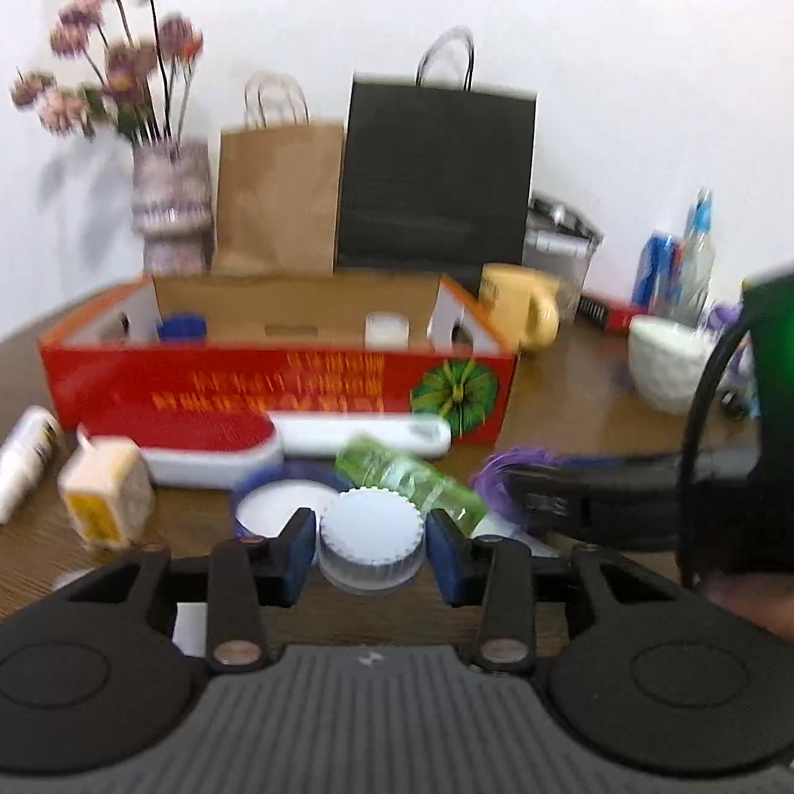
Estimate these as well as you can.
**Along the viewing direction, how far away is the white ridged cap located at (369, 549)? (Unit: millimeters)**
128 mm

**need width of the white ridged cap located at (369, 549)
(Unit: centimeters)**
3.0 cm

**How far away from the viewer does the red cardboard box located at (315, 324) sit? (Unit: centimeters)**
48.9 cm

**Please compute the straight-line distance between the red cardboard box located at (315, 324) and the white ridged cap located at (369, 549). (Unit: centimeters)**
38.9 cm

